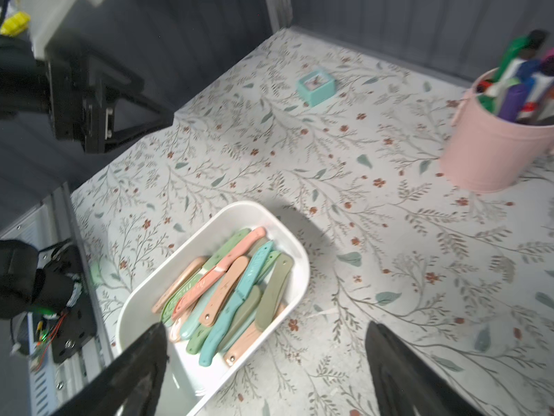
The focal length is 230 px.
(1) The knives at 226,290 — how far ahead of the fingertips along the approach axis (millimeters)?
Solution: Around 176 millimeters to go.
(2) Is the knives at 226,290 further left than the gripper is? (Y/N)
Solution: Y
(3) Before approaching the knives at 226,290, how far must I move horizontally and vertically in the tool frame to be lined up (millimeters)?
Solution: It's 64 millimeters to the left and 154 millimeters down.
